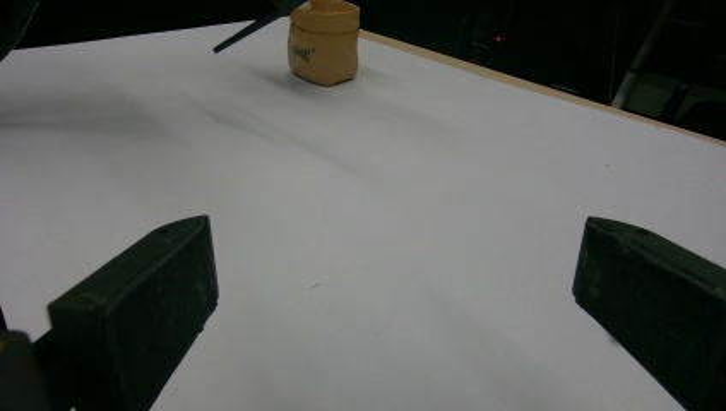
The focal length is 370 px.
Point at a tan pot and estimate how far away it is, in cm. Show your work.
Position in the image: (326, 19)
Opposite edges: (288, 42), (357, 42)
Apparent size = 357 - 288 = 69 px
True size ~ 7.5 cm
Depth = focal length * true size / apparent size = 370 * 7.5 / 69 = 40.2 cm
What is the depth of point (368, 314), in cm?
18.5
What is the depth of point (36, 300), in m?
0.182
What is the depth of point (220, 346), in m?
0.167
